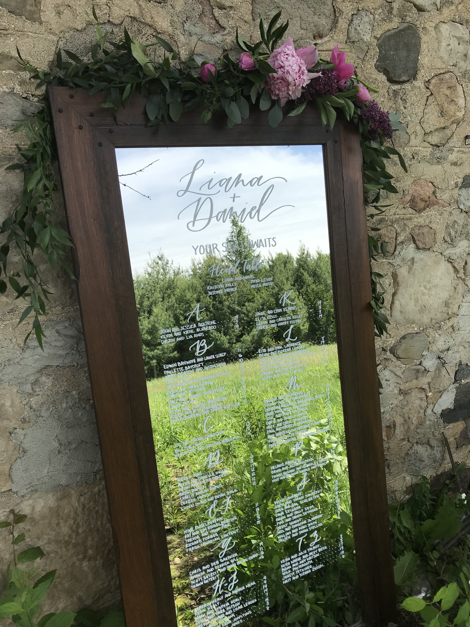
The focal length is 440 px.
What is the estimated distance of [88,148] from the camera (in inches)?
53.2

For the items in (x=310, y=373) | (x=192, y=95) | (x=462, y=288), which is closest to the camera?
(x=192, y=95)

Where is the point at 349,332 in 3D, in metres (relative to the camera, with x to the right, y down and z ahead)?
(0.47, 0.08, 1.80)

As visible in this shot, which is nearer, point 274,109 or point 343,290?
point 274,109

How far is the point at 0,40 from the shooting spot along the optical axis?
4.40 feet

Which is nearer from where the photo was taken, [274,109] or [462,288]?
[274,109]

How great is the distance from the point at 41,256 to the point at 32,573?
1077 millimetres

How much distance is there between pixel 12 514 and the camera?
4.92 feet

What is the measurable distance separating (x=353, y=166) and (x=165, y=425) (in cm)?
124

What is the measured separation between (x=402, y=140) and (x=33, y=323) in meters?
1.83

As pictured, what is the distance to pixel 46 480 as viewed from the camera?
1.55 metres

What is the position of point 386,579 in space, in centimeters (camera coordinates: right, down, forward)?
(66, 115, 189)

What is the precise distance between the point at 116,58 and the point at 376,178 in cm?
111

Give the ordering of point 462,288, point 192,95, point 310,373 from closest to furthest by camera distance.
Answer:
1. point 192,95
2. point 310,373
3. point 462,288

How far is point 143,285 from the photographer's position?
4.80 feet

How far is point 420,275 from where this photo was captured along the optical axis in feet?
7.38

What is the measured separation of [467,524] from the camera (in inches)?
89.6

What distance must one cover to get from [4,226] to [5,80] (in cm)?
46

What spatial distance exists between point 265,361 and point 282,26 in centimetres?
115

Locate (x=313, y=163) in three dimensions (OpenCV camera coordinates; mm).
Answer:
(306, -585, 1702)

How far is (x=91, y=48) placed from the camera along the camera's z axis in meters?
1.44

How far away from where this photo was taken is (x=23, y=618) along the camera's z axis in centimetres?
132

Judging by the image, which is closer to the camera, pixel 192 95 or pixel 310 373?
pixel 192 95
